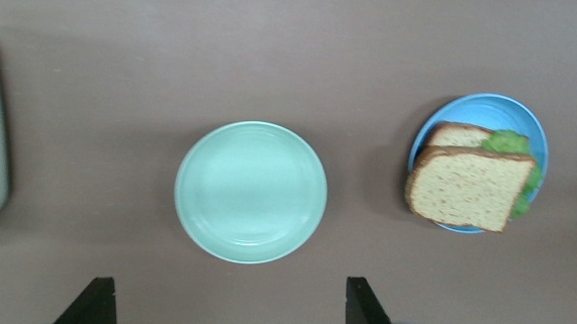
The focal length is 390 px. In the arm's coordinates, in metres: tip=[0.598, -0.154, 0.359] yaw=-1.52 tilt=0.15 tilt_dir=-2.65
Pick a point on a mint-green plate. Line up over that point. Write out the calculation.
Mint-green plate: pixel (250, 184)
Spot straight below the gripper: (231, 126)
Gap right in the picture ≈ 0.023 m
Gap up in the picture ≈ -0.084 m
Picture right, in the arm's axes = (cos(yaw), sin(yaw)) = (cos(-1.52), sin(-1.52)) = (0.051, -0.999)
Picture up, in the arm's axes = (-sin(yaw), cos(yaw)) = (0.999, 0.051)
Move = gap right · picture right + gap up · picture up = 0.023 · (0.051, -0.999) + (-0.084) · (0.999, 0.051) = (-0.083, -0.027) m
Goal = tip + move = (0.598, -0.154) + (-0.083, -0.027) = (0.515, -0.181) m
Distance to move = √((-0.083)² + (-0.027)²) = 0.087 m
Lined up already (within 0.02 m)? 0.087 ≥ 0.02, so no
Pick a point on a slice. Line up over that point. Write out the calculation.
Slice: pixel (459, 186)
Spot straight below the gripper: (231, 126)
Gap right in the picture ≈ 0.293 m
Gap up in the picture ≈ -0.083 m
Picture right, in the arm's axes = (cos(yaw), sin(yaw)) = (cos(-1.52), sin(-1.52)) = (0.051, -0.999)
Picture up, in the arm's axes = (-sin(yaw), cos(yaw)) = (0.999, 0.051)
Move = gap right · picture right + gap up · picture up = 0.293 · (0.051, -0.999) + (-0.083) · (0.999, 0.051) = (-0.068, -0.297) m
Goal = tip + move = (0.598, -0.154) + (-0.068, -0.297) = (0.530, -0.451) m
Distance to move = √((-0.068)² + (-0.297)²) = 0.305 m
Lined up already (within 0.02 m)? 0.305 ≥ 0.02, so no
